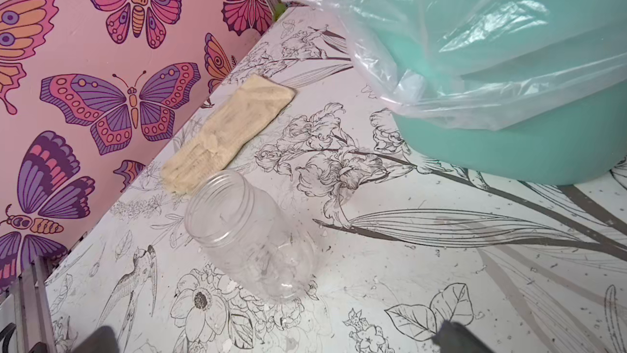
Is the jar located at x=254, y=243's width under 30 mm?
Answer:
No
Tell me the actual length of the jar located at x=254, y=243. Answer in millimeters. A rough figure will do. Number only.
Answer:
134
depth of the jar located at x=254, y=243
Answer in millimeters. A rough figure will do. Number only.
Answer:
262
